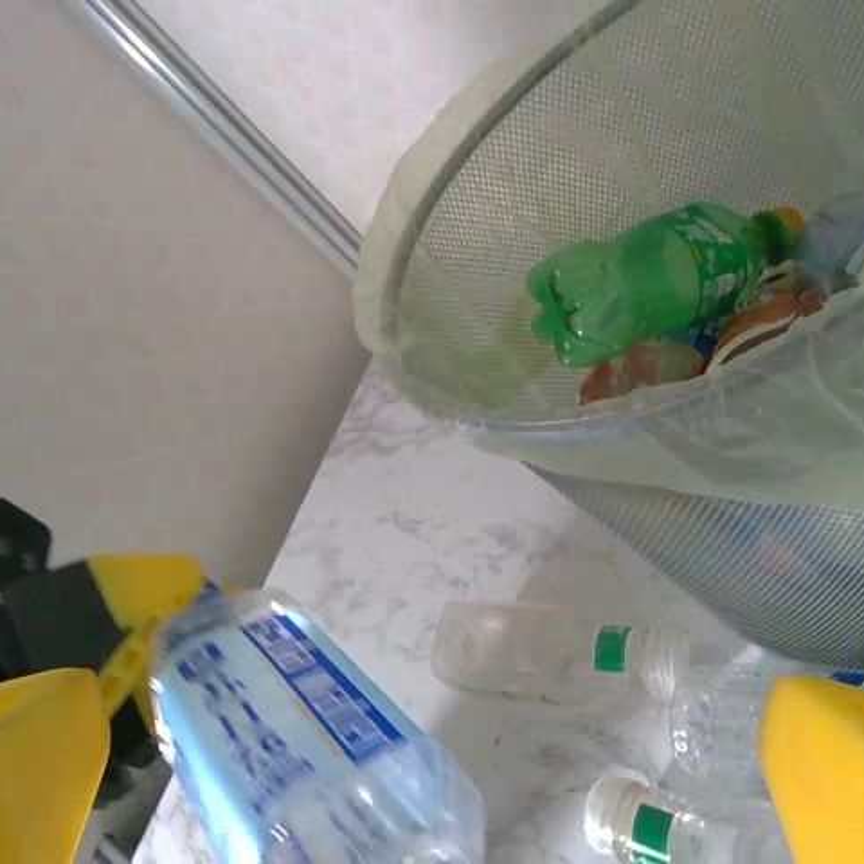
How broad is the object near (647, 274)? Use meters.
Roughly 0.064 m.
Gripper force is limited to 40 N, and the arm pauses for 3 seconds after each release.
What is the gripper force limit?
40 N
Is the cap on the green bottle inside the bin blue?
No, the cap on that green bottle is yellow-orange.
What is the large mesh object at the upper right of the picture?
It is a wire mesh bin lined with a thin, pale green plastic bag.
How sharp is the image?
Somewhat soft and slightly blurry.
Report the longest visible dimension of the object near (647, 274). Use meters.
Roughly 0.154 m.
